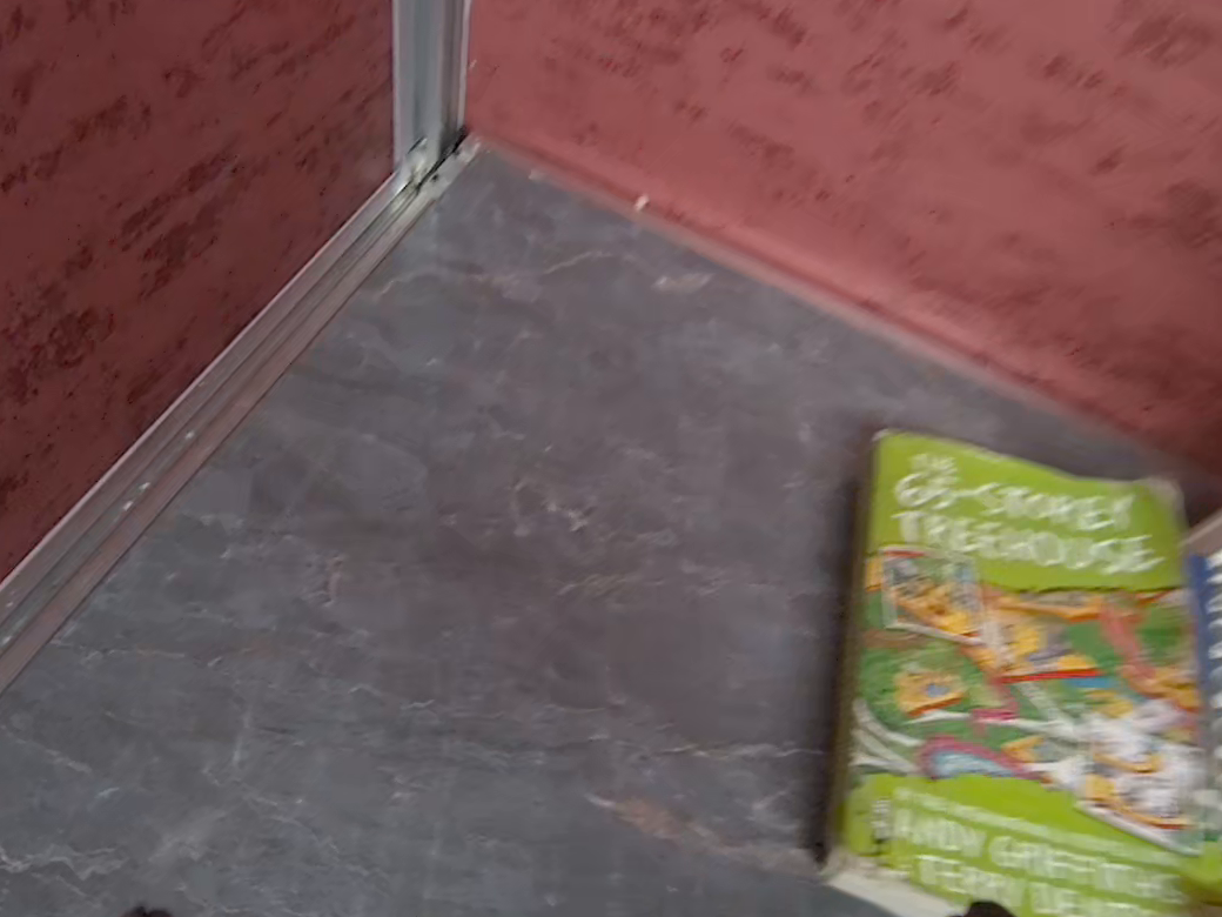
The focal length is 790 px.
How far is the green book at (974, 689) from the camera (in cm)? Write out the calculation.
Real size ≈ 13.5 cm
Opposite edges: (845, 673), (1201, 719)
Size in the image = √((1201 − 845)² + (719 − 673)²) = 359 px
Depth = focal length × real size ÷ size in the image = 790 × 13.5 ÷ 359 = 29.7 cm
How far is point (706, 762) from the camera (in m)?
0.318
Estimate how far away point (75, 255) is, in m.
0.320
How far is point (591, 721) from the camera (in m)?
0.320
